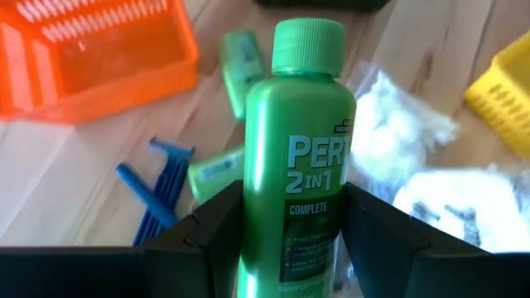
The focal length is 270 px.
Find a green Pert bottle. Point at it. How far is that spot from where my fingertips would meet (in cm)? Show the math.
Where the fingertips would meet: at (291, 198), depth ≈ 11.0 cm
Green Pert bottle: at (301, 104), depth ≈ 7.7 cm
Forward = object depth - fingertip depth = 7.7 - 11.0 = -3.3 cm
Right of the fingertips ≈ 0.0 cm
Down from the fingertips ≈ -3.2 cm
Straight-line distance = √(forward² + right² + down²) = √((-3.3)² + 0.0² + (-3.2)²) = 4.6 cm
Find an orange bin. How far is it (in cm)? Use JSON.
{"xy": [100, 55], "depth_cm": 26.4}
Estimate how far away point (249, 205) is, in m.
0.088
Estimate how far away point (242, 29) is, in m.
0.272
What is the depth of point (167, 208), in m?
0.216
